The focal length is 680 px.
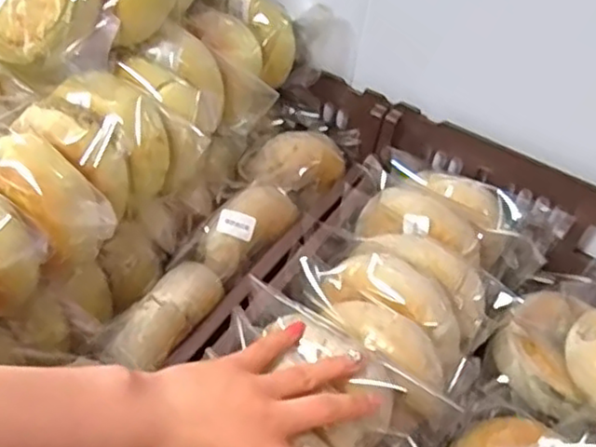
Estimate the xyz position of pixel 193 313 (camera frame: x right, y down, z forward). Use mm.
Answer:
(-76, 65, 494)

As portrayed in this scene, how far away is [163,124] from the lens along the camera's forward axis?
497 millimetres

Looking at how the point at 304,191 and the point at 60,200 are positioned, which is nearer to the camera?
the point at 60,200

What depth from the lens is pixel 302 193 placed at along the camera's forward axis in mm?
604

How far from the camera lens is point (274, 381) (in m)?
0.417

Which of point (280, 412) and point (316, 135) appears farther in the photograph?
point (316, 135)

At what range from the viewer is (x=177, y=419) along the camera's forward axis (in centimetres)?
36.4

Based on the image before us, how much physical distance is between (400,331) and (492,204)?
15.7 centimetres

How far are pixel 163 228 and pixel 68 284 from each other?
9.9cm

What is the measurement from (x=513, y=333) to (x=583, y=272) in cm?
8.2

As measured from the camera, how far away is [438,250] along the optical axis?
548mm

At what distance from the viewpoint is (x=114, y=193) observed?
47.6 centimetres

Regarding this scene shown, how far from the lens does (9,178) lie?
0.421 metres

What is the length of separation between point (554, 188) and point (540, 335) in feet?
0.403

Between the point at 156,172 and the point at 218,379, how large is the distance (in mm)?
174

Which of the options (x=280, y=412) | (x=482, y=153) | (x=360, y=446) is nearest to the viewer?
(x=280, y=412)

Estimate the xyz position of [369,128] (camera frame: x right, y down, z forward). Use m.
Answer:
(0.064, -0.087, 0.619)

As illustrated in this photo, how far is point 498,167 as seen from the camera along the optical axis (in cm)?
59.7

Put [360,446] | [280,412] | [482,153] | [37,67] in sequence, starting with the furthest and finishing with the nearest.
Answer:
[482,153]
[37,67]
[360,446]
[280,412]

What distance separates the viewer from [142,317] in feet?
1.559

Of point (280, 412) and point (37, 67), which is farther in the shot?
point (37, 67)

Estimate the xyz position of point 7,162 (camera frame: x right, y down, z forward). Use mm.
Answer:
(-185, -39, 420)

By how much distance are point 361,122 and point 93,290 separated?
0.921 feet
